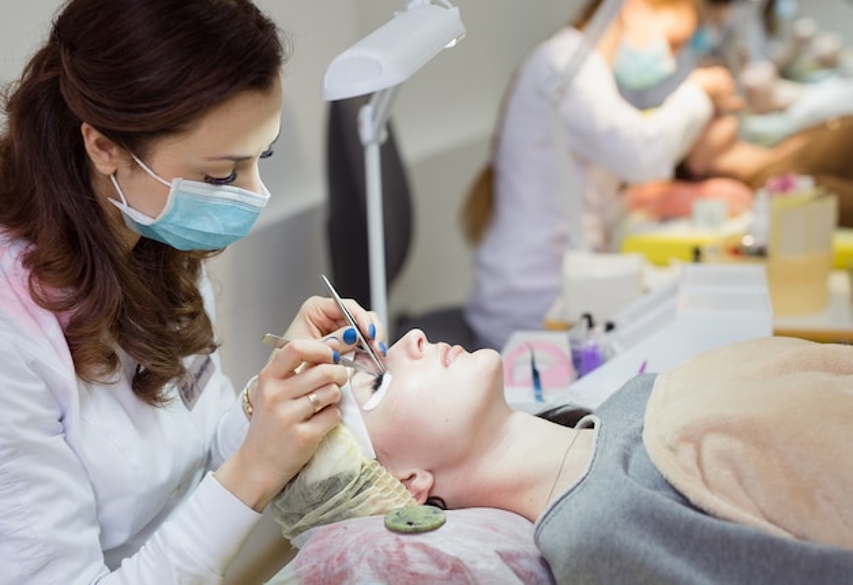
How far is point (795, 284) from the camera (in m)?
2.22
